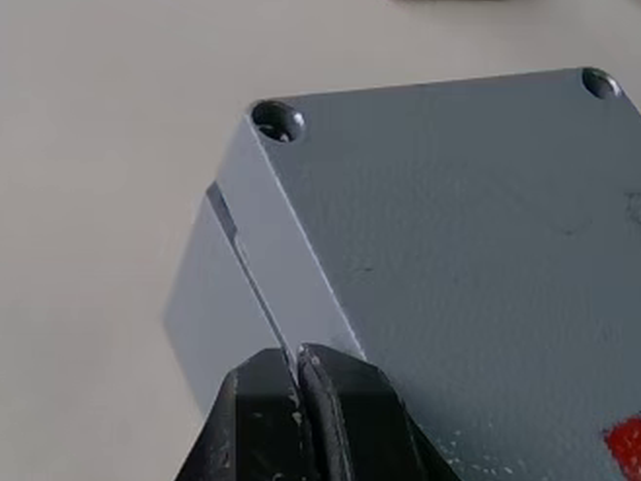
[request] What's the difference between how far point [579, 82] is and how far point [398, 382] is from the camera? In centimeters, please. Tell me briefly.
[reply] Relative to point [398, 382], point [579, 82] is further back by 4.1 centimeters.
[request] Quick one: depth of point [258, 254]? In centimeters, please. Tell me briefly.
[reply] In camera coordinates, point [258, 254] has a depth of 11.1 centimeters.
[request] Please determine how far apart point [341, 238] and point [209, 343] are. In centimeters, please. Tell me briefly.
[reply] Point [341, 238] and point [209, 343] sit about 3.5 centimeters from each other.
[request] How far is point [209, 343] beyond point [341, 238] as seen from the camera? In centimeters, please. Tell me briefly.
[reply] Point [209, 343] is farther from the camera than point [341, 238] by 2.2 centimeters.
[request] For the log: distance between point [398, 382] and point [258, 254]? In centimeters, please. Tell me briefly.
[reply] Between point [398, 382] and point [258, 254], the distance is 2.8 centimeters.
